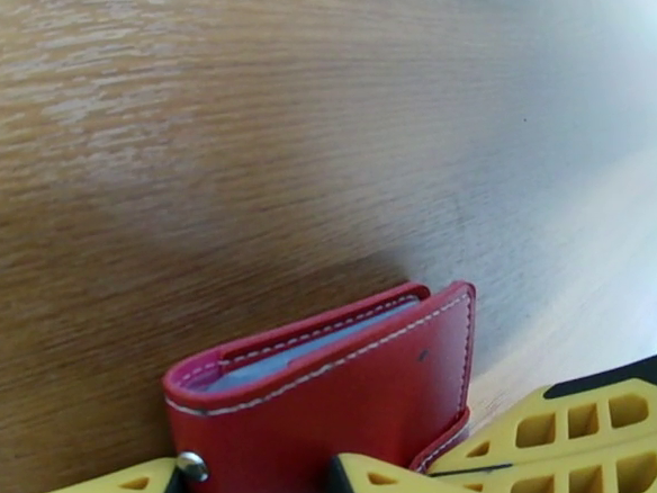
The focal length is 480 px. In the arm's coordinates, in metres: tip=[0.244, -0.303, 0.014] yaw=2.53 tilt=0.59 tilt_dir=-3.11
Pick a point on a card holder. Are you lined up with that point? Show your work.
Card holder: pixel (342, 386)
Spot straight below the gripper: (277, 466)
Error right in the picture ≈ 0.009 m
Error up in the picture ≈ 0.021 m
Picture right, in the arm's axes = (cos(yaw), sin(yaw)) = (cos(2.53), sin(2.53)) = (-0.819, 0.574)
Picture up, in the arm's axes = (-sin(yaw), cos(yaw)) = (-0.574, -0.819)
Move = error right * picture right + error up * picture up = 0.009 * (-0.819, 0.574) + 0.021 * (-0.574, -0.819) = (-0.019, -0.012) m
Goal = tip + move = (0.244, -0.303) + (-0.019, -0.012) = (0.225, -0.315) m
Distance to move = sqrt((-0.019)^2 + (-0.012)^2) = 0.022 m
Lined up (within 0.02 m)? 0.022 >= 0.02, so no
